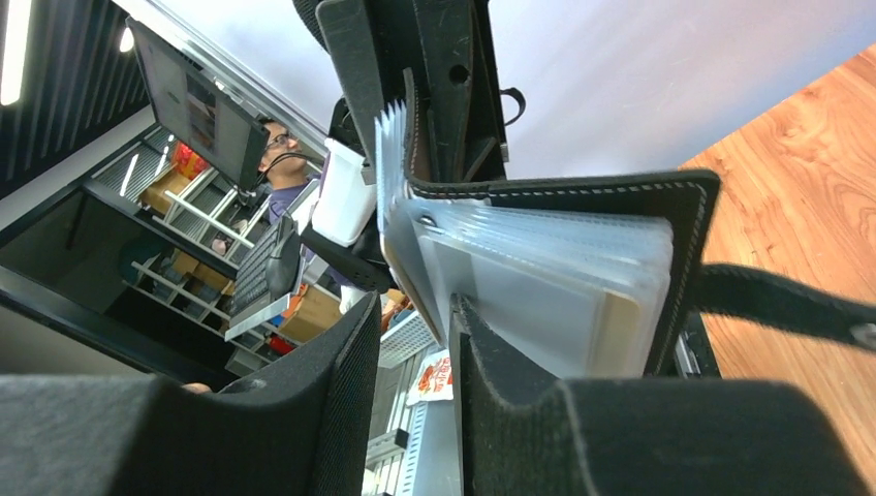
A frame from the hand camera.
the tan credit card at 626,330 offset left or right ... right by 5.3 centimeters
